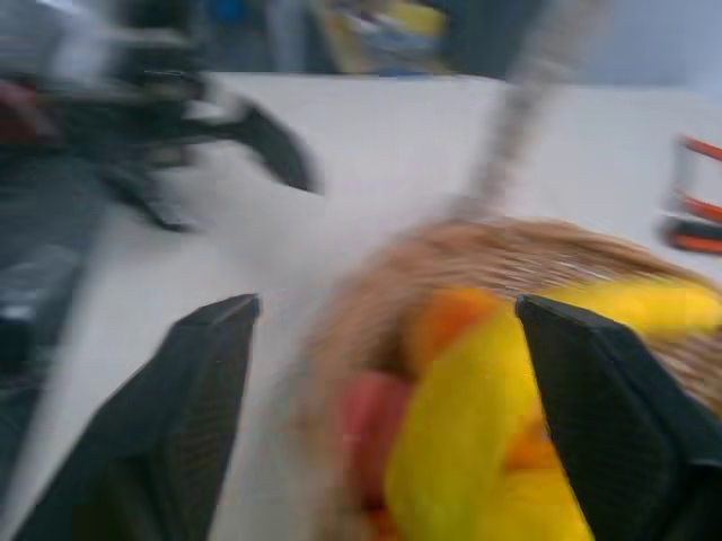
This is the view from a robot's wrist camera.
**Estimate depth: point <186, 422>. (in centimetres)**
The depth is 6.1 centimetres.

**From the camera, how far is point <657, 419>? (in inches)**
About 2.3 inches from the camera.

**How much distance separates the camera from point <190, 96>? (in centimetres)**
23.6 centimetres from the camera.

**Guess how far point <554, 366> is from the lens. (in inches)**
That's 3.4 inches.

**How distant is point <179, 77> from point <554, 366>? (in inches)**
They're about 8.9 inches apart.

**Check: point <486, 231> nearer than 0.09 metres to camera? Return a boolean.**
false

